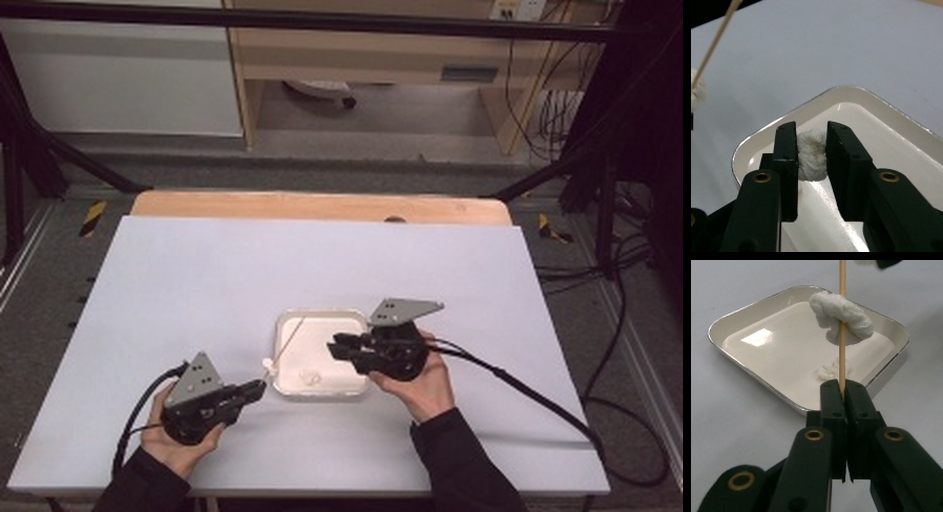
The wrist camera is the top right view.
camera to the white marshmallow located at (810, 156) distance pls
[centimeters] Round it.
9 cm
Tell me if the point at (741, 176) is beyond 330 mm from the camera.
no
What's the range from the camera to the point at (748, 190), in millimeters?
61 mm
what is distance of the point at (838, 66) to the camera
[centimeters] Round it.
30 cm
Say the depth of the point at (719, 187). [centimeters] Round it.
20 cm
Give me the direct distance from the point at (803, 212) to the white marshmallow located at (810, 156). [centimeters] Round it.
10 cm
